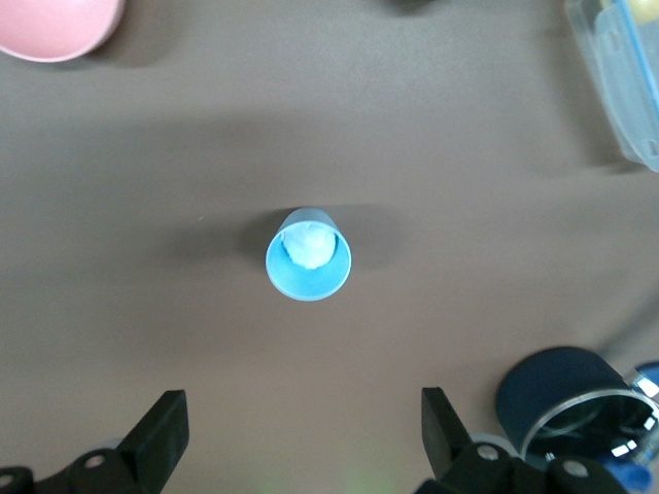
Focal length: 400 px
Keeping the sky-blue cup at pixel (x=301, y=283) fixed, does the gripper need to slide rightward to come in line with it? No.
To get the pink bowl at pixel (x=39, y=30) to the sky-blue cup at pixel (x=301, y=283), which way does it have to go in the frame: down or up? Down.
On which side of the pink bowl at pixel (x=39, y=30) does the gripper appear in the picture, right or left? Right.
